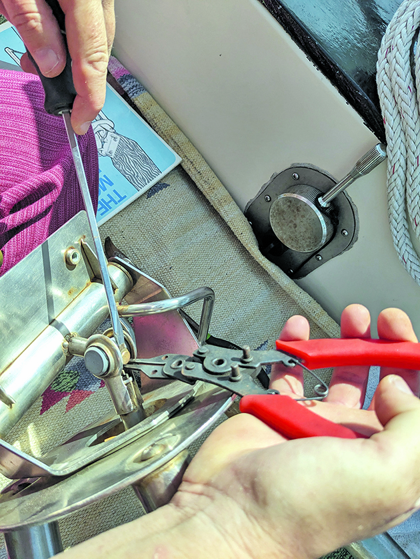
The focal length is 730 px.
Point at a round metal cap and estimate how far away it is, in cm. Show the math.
Pixel: (301, 220)
Edge pixels: (285, 192), (317, 249)
Size in pixels = √((317 − 285)² + (249 − 192)²) = 65 px
Actual size ≈ 4.8 cm
Depth = focal length × actual size ÷ size in pixels = 730 × 4.8 ÷ 65 = 53.9 cm
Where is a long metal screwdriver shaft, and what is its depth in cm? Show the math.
Pixel: (95, 233)
Edge pixels: (67, 113), (123, 351)
Size in pixels = √((123 − 67)² + (351 − 113)²) = 244 px
Actual size ≈ 14.2 cm
Depth = focal length × actual size ÷ size in pixels = 730 × 14.2 ÷ 244 = 42.5 cm
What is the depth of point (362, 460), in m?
0.35
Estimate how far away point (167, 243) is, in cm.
59.7
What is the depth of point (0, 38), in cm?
61.0
